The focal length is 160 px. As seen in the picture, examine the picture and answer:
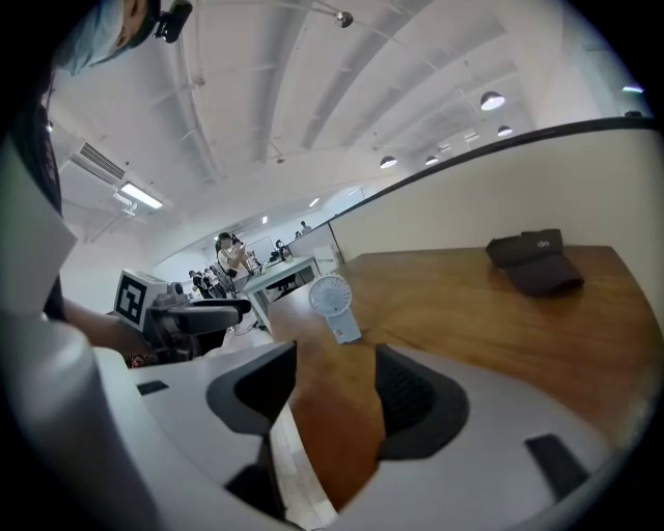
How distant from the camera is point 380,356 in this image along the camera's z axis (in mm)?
87

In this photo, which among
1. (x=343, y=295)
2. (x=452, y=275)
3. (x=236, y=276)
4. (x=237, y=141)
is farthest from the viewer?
(x=237, y=141)

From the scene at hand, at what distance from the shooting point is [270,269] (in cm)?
210.6

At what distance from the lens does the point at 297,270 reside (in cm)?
162.3

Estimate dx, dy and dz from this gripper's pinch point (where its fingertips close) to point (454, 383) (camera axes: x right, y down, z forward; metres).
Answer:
(0.056, -0.005, -0.062)

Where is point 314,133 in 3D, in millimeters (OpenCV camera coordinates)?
(-503, -3418, 3327)

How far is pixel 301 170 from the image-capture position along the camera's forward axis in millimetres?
4092

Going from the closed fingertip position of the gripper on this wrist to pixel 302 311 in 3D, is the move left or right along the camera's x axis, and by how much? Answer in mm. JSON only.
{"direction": "left", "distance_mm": 93}

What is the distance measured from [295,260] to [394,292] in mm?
1699

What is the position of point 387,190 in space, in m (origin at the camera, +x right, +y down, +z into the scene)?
(0.219, -0.307, 0.589)

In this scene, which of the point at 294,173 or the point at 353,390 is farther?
the point at 294,173

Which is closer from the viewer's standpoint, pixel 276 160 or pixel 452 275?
pixel 452 275

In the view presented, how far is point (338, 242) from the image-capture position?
110.8 cm

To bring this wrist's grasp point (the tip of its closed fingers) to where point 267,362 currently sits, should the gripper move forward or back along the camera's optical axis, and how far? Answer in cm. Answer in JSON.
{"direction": "back", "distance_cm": 3.9}

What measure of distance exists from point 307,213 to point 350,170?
203.7 centimetres

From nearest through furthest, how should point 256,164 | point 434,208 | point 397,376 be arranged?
point 397,376 → point 434,208 → point 256,164

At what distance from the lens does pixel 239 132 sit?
228.7 centimetres

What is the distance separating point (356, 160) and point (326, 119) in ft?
6.499

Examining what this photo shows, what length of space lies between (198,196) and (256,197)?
5.233ft

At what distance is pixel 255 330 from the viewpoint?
7.459 feet

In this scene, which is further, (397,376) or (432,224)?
(432,224)

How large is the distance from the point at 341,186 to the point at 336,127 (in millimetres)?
1763

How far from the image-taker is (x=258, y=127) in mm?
2400

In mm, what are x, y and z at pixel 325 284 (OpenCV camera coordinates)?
(-14, 31, 240)

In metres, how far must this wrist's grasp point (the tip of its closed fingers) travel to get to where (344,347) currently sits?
0.184

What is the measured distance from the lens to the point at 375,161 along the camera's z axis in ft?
16.101

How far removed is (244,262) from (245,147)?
9.417 feet
